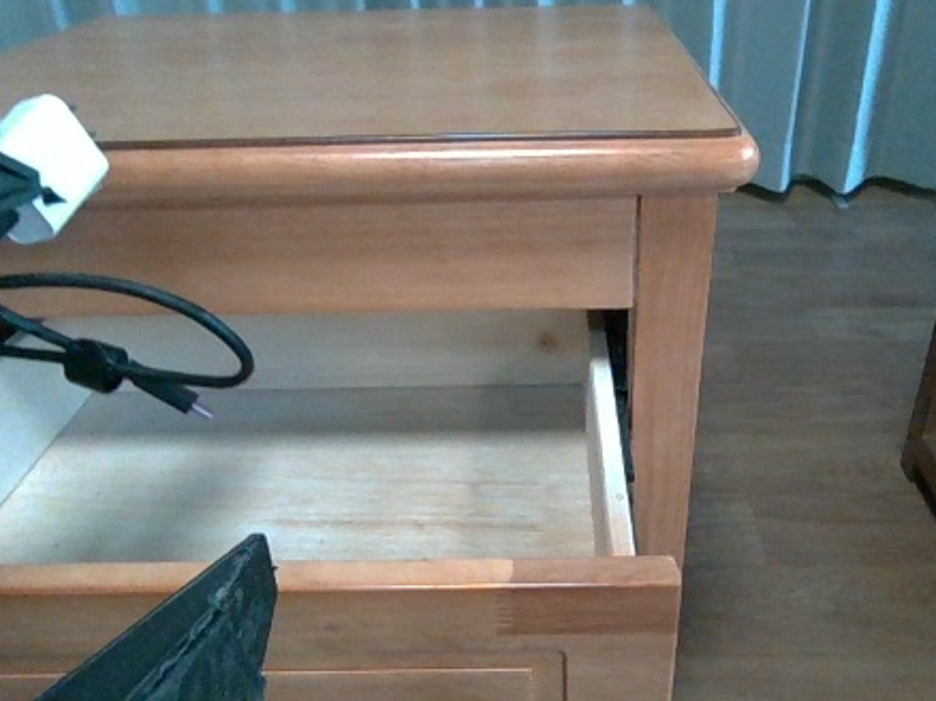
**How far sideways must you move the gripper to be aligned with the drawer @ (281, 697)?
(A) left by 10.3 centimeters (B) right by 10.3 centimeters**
(A)

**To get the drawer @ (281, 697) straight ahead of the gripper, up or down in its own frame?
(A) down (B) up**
(A)

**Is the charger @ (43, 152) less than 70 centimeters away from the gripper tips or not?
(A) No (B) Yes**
(B)

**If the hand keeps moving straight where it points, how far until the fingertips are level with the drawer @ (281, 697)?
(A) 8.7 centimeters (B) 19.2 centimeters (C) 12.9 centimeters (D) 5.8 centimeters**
(C)

